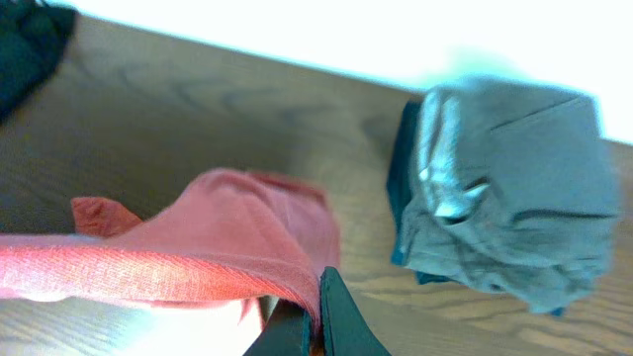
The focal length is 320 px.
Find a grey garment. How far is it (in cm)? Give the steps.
Position in the image: (510, 214)
Edges: (493, 292), (535, 86)
Span in the image = √((535 - 493)² + (292 - 86)²) = 210 px
Physical span ≈ 26.8 cm
Distance = focal length · physical span / span in the image = 320 · 26.8 / 210 = 40.8 cm
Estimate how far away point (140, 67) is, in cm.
57.1
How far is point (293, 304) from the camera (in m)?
0.070
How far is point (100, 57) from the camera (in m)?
0.577
